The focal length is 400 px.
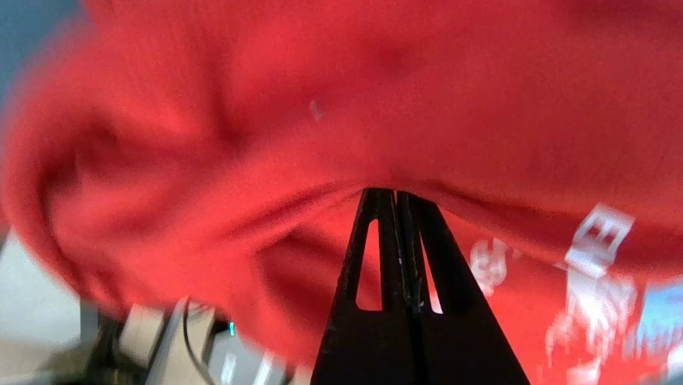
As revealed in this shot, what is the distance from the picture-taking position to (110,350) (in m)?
0.722

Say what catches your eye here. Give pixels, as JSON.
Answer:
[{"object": "red cloth", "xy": [360, 86]}]

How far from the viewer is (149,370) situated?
27.83 inches

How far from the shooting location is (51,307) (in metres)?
0.767

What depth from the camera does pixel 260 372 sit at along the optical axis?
82.4 centimetres

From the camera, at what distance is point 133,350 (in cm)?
72.9

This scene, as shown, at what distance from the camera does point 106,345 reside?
720 millimetres

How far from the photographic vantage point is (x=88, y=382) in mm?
694

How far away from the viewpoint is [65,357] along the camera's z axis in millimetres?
830
